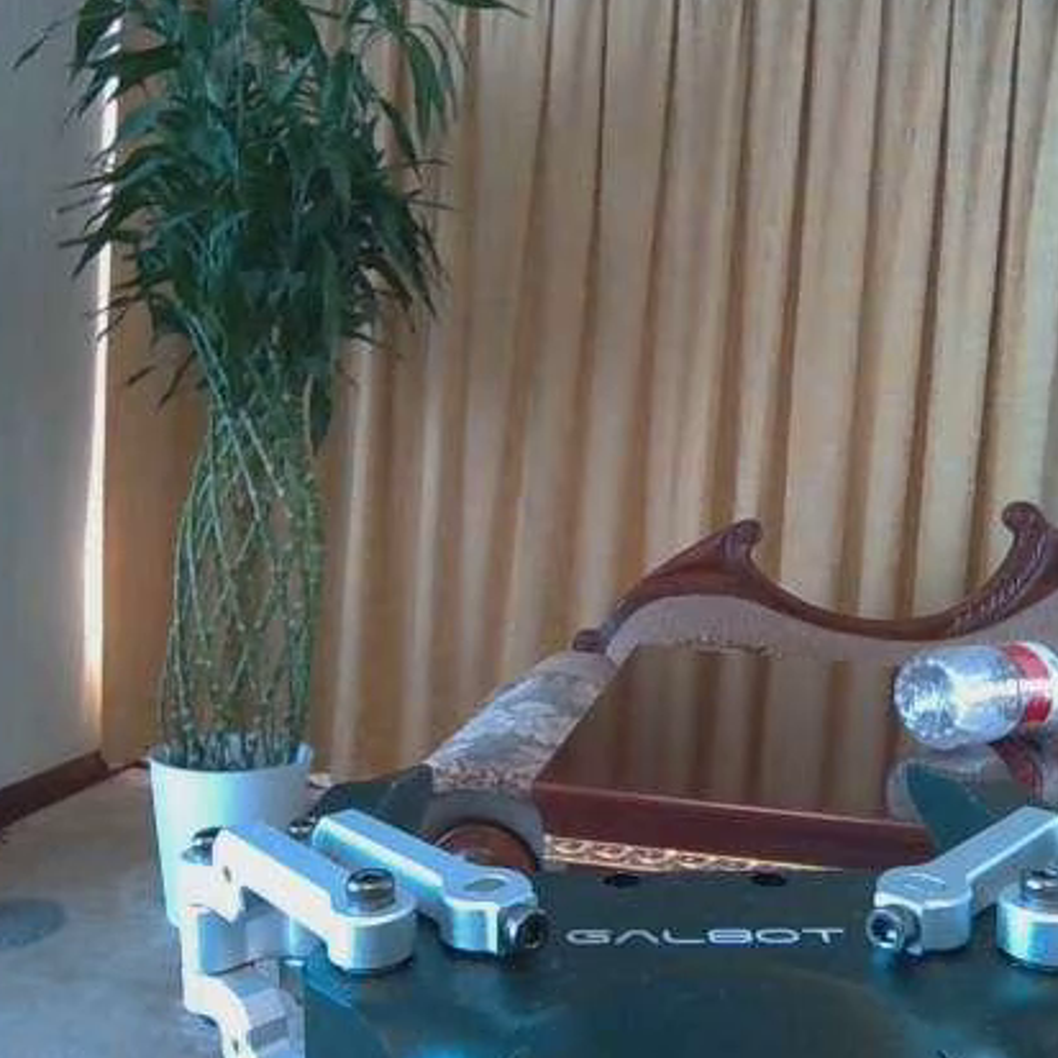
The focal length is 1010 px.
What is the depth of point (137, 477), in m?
2.749
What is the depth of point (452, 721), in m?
2.648
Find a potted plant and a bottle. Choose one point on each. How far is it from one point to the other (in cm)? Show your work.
Potted plant: pixel (254, 203), depth ≈ 187.3 cm
Bottle: pixel (967, 692), depth ≈ 62.6 cm
Gap in the image plane ≈ 117.0 cm
Depth gap = 187.3 - 62.6 = 124.7 cm
Straight-line distance = √(gap in the image plane² + depth gap²) = √(117.0² + 124.7²) = 171.0 cm
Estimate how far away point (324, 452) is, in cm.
267.9
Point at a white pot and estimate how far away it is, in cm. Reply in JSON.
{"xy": [234, 792], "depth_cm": 197.2}
